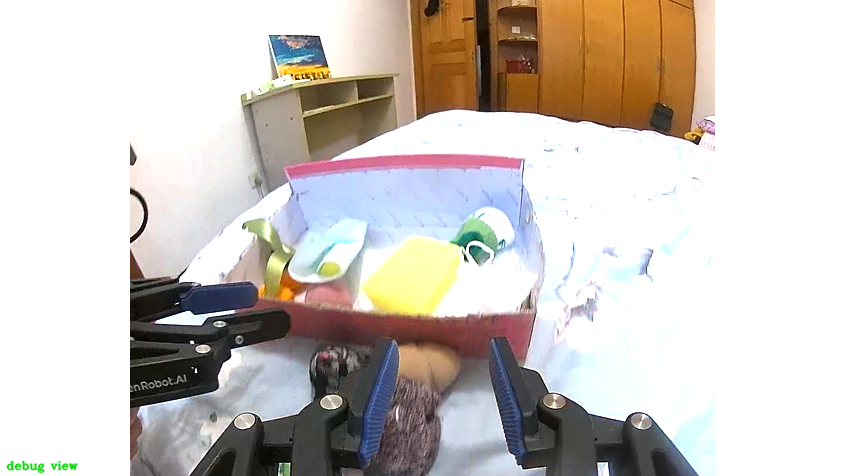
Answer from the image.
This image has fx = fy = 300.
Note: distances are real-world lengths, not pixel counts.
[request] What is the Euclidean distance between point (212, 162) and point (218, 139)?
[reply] 121 mm
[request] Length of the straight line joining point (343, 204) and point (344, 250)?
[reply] 113 mm
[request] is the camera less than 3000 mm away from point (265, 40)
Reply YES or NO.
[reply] YES
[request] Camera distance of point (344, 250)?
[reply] 249 mm
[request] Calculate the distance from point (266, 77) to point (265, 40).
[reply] 245 mm
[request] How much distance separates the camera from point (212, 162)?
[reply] 1196 mm
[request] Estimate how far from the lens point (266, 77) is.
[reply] 1379 mm
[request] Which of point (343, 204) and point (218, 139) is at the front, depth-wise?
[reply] Point (343, 204)
